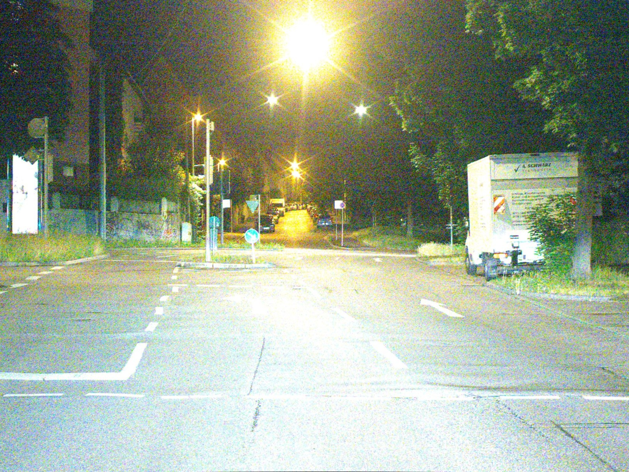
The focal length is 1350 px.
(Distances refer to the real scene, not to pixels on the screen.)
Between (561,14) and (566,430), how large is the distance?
732 inches

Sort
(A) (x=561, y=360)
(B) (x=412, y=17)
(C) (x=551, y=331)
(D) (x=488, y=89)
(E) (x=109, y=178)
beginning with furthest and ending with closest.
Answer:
1. (E) (x=109, y=178)
2. (B) (x=412, y=17)
3. (D) (x=488, y=89)
4. (C) (x=551, y=331)
5. (A) (x=561, y=360)

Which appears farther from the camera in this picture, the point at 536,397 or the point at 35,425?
the point at 536,397

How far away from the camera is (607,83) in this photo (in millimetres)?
26199

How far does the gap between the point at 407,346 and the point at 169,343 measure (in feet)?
9.47

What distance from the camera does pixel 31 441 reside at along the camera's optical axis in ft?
30.4

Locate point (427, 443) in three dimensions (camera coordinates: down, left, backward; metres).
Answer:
(1.41, -0.77, -9.22)

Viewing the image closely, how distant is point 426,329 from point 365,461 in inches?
410

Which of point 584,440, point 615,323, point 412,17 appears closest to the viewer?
point 584,440

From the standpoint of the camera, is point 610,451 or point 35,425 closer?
point 610,451

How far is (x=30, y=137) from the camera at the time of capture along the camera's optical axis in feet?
165

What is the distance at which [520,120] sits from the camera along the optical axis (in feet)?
139

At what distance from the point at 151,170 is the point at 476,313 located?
55.7 meters

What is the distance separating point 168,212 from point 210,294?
47069 millimetres

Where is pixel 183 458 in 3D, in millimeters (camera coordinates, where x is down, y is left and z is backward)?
(1418, 839, -8637)

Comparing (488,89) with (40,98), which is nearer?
(488,89)

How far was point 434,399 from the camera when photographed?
1164 cm

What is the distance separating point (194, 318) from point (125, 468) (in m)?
11.9

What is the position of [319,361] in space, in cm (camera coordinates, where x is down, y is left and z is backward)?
(135, -6, -1461)

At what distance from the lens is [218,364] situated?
1414 centimetres

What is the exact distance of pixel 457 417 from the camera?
10.6 m

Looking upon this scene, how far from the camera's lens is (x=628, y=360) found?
15.1m

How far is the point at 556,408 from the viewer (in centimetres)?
1103
